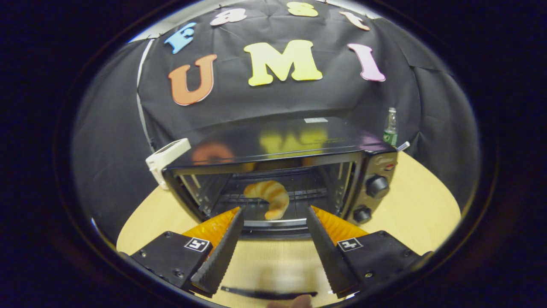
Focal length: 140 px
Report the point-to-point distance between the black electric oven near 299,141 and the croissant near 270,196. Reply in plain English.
Going straight from the black electric oven near 299,141 to the croissant near 270,196 covers 147mm.
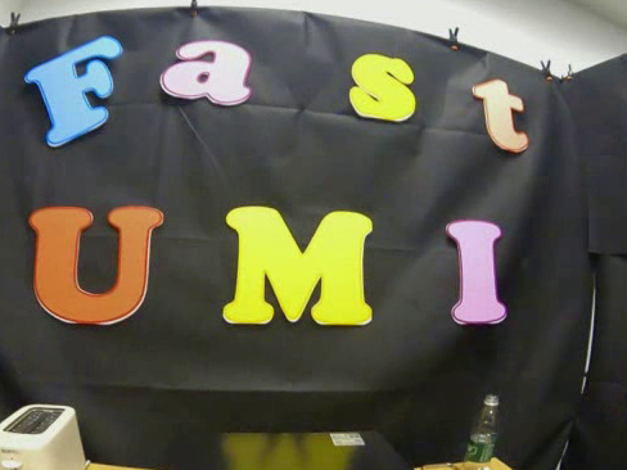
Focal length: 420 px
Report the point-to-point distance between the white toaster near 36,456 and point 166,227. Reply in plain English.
Going straight from the white toaster near 36,456 to point 166,227 covers 576mm.
